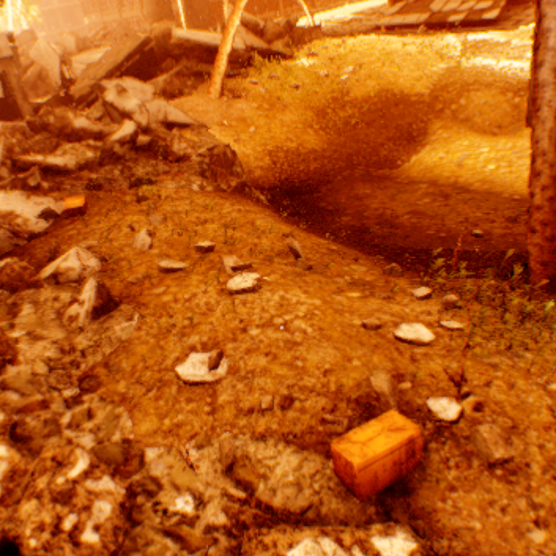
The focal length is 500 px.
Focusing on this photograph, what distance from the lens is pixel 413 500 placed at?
439 centimetres

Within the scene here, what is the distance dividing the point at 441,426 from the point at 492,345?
1368 mm

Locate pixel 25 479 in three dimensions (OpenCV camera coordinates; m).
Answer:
(-2.20, 1.75, 4.28)

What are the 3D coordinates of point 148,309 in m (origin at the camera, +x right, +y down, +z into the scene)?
(-1.77, 0.42, 6.75)

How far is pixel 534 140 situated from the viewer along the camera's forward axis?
7.01 meters

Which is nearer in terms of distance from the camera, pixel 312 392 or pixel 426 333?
pixel 312 392

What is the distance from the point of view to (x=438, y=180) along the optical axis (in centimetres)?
1524

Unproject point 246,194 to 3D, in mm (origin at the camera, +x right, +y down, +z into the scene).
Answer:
(-783, -1989, 11904)

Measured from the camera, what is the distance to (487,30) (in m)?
25.3

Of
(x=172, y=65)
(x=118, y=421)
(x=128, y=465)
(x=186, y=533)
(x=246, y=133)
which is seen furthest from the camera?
(x=172, y=65)

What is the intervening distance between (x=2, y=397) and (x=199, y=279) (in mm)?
2979

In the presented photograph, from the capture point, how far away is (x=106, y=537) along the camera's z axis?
13.2 feet

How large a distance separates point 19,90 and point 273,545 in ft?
55.1

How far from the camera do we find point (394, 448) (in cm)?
428

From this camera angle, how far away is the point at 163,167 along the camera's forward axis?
12395mm

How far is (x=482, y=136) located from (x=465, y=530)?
54.6ft

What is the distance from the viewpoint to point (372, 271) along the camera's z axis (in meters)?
8.21

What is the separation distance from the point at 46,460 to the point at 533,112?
7209mm

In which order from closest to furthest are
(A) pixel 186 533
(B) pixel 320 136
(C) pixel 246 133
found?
(A) pixel 186 533 → (C) pixel 246 133 → (B) pixel 320 136

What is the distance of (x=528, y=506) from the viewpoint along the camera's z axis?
4286 mm

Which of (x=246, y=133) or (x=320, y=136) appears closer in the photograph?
(x=246, y=133)

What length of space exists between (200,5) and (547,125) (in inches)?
1237

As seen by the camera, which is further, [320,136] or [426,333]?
[320,136]
